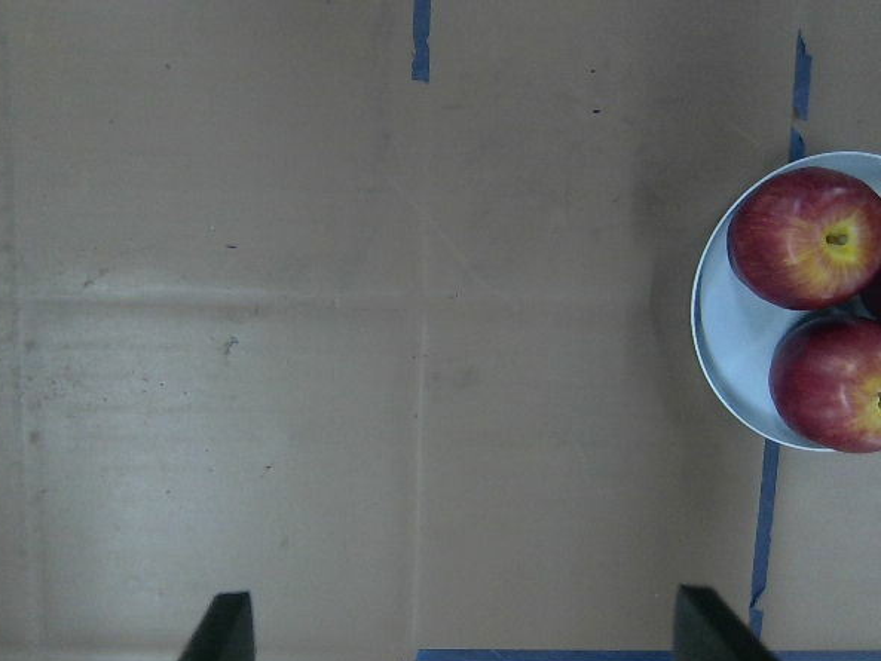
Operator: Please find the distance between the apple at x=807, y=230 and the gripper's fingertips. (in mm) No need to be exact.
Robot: 310
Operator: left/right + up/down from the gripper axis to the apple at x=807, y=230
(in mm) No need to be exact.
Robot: 199 to the right / 106 up
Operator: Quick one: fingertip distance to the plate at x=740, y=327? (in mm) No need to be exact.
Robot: 344
